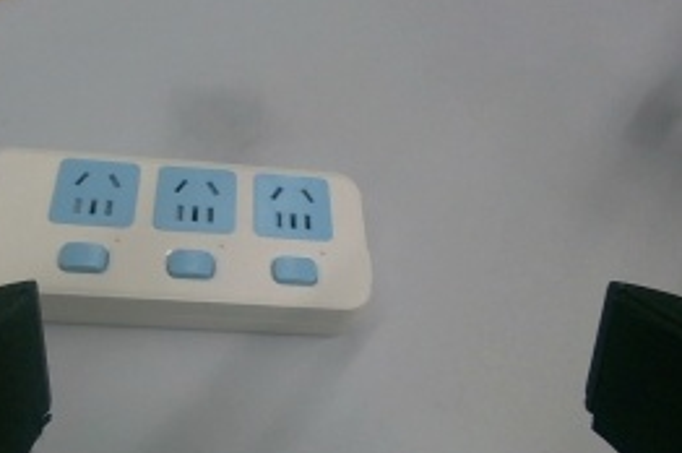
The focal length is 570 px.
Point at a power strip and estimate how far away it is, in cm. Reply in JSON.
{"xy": [157, 243], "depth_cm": 23.0}
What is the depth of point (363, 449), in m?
0.230
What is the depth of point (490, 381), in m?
0.253
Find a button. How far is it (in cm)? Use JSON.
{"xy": [295, 269], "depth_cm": 23.1}
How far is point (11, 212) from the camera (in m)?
0.229
